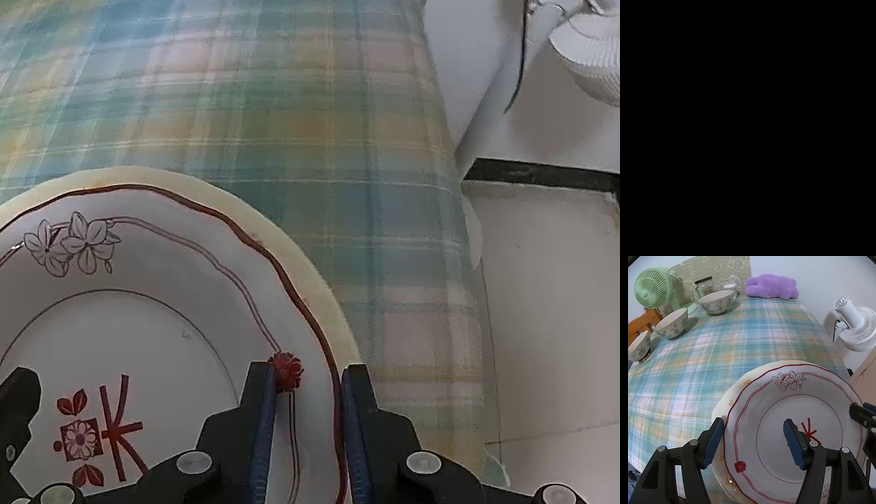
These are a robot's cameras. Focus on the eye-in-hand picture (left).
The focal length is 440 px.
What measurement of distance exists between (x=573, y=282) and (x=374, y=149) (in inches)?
38.38

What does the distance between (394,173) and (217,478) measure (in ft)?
0.578

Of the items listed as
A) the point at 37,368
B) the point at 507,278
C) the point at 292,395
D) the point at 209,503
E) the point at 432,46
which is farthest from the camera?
the point at 507,278

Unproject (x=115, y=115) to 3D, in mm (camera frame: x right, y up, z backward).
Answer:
(-114, 81, -236)

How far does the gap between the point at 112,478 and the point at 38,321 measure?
70mm

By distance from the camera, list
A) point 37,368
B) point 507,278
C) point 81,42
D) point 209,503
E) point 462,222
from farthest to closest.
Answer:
point 507,278, point 81,42, point 462,222, point 37,368, point 209,503

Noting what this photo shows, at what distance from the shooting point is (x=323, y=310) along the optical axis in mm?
129

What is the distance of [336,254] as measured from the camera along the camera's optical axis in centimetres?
19.8

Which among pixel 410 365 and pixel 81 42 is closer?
pixel 410 365

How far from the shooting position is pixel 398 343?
18.1 cm

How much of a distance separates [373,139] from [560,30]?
41.6 cm

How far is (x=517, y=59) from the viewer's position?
0.511 meters

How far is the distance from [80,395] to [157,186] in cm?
8.4

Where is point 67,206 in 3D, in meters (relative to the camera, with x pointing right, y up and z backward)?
(-0.092, 0.018, -0.151)

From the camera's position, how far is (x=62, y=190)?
15.5 centimetres

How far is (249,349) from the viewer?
137mm

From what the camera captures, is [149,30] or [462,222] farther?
[149,30]

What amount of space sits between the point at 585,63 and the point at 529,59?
0.341ft

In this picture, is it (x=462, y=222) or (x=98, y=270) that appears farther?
(x=462, y=222)

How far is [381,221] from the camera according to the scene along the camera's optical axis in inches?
8.09

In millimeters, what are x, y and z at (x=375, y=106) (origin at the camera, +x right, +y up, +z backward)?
(36, 80, -236)

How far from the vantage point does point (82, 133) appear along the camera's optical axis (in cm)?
23.1

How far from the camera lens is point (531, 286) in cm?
96.2
